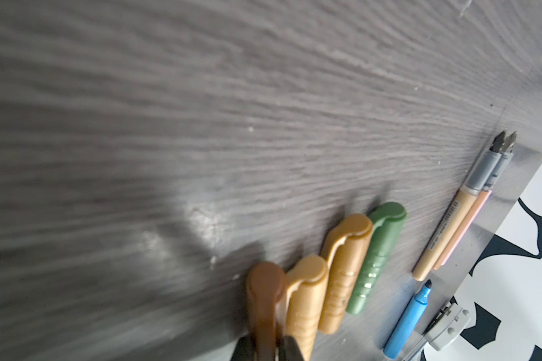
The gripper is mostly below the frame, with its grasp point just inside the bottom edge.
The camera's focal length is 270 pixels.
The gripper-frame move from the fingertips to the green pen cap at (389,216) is 54 millimeters right, 29 millimeters up and 38 millimeters forward.
